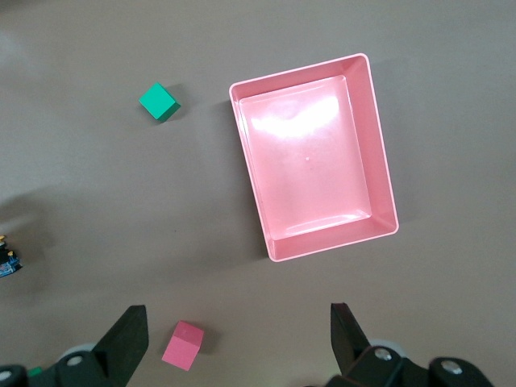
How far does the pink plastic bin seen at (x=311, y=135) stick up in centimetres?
around 8.0 centimetres

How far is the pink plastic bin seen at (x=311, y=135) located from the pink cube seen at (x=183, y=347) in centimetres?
around 50.3 centimetres

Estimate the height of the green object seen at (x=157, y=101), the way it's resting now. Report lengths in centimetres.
around 4.4 centimetres

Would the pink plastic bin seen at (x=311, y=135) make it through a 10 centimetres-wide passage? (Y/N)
N

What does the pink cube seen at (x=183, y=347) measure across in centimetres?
around 5.9 centimetres

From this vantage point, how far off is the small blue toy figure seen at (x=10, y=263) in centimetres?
around 62.8 centimetres

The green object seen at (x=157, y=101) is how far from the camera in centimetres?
around 57.2 centimetres

